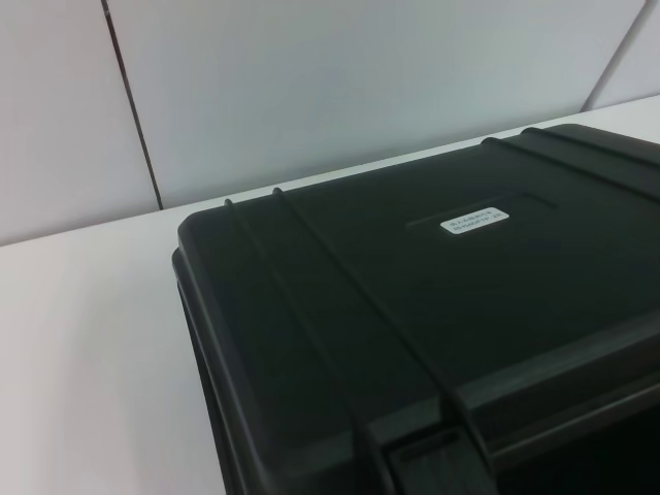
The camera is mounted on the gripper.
How far from the camera would you say the point at 432,105 is, in cm? Return JSON.
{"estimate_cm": 49.9}
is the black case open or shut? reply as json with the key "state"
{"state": "shut"}
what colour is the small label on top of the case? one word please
white
Could you estimate how far the white panelled wall at 310,93 is from the camera, in cm? Return JSON.
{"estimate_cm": 43.2}
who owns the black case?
can't tell from the photo
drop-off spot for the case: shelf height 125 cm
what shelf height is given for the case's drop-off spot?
the shelf height given is 125 cm.
